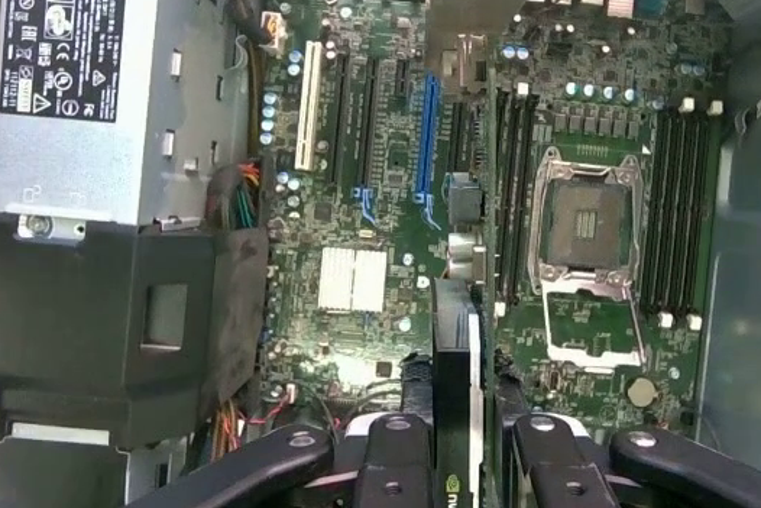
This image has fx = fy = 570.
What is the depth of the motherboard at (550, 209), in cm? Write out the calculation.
Physical span ≈ 30.4 cm
Endpoints: (276, 189), (710, 221)
Span in the image = √((710 - 276)² + (221 - 189)²) = 435 px
Depth = focal length × physical span / span in the image = 570 × 30.4 / 435 = 39.8 cm
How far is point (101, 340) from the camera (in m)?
0.247
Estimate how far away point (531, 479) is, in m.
0.087
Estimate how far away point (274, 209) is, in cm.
39.1
